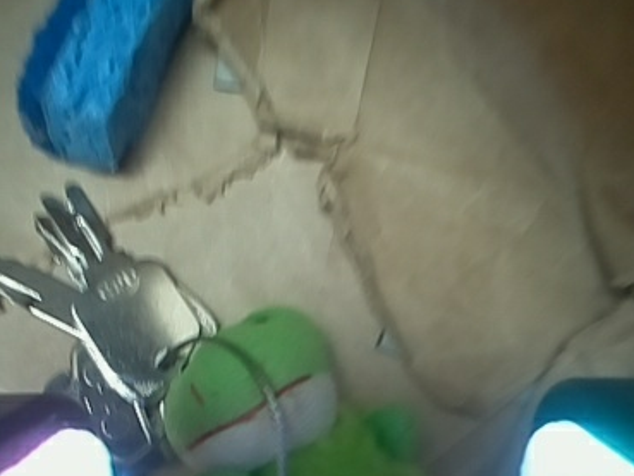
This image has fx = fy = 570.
Query: Point to any silver keys, then give the depth in centimetres. Format: JSON
Result: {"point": [105, 303], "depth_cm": 12.8}
Query: how far away is the surface at [122, 421] from the surface at [121, 267]
Answer in centimetres. Format: JSON
Result: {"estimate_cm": 3.5}
Query: Which one is closer up, the surface at [337, 59] or the blue sponge? Format: JSON
Result: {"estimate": "blue sponge"}
